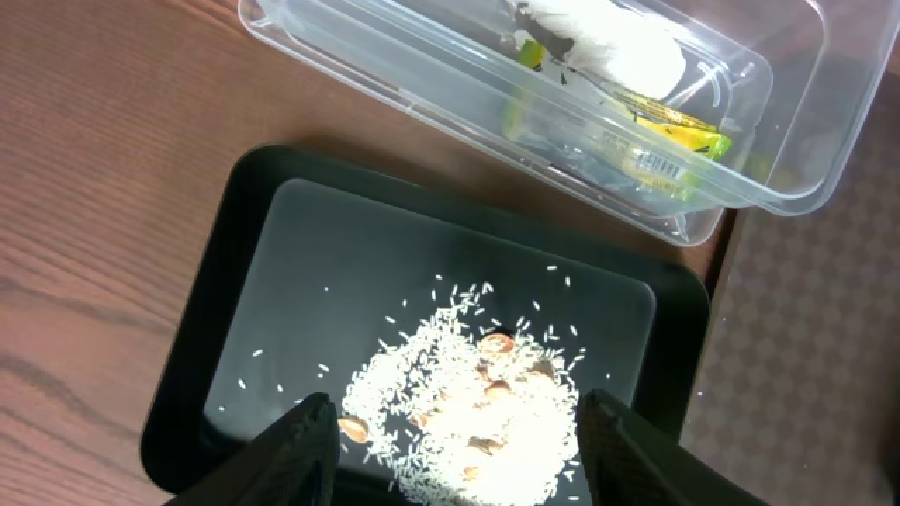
Query: Check the distance from my fingertips to the black tray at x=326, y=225. In centimeters, please.
Result: The distance from the fingertips to the black tray is 20.5 centimeters.
